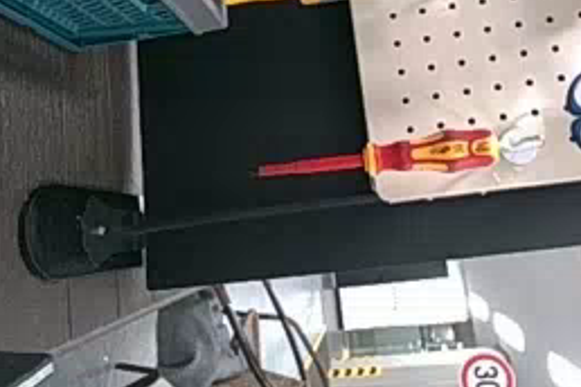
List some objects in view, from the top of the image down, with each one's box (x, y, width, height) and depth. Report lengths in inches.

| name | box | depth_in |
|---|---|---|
| red screwdriver | [257, 130, 243, 48] | 14.3 |
| black stand base | [20, 184, 122, 97] | 16.2 |

